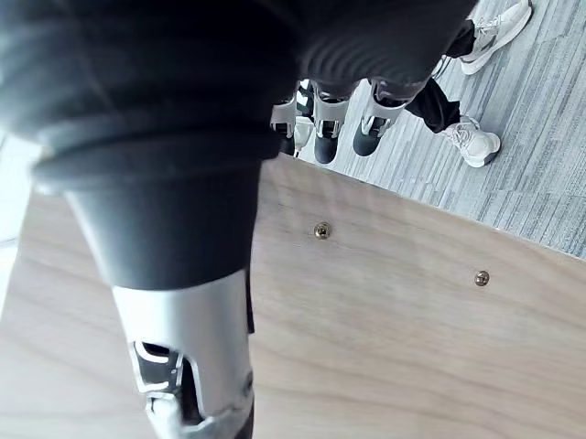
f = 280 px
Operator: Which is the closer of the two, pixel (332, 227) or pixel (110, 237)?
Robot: pixel (110, 237)
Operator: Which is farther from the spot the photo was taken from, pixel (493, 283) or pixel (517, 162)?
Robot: pixel (517, 162)
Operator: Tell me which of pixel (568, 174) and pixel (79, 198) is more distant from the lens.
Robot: pixel (568, 174)
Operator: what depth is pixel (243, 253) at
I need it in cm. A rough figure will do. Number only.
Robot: 7
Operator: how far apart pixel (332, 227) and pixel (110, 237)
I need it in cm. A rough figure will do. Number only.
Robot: 14
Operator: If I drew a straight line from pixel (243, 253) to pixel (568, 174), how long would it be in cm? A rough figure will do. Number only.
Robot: 101
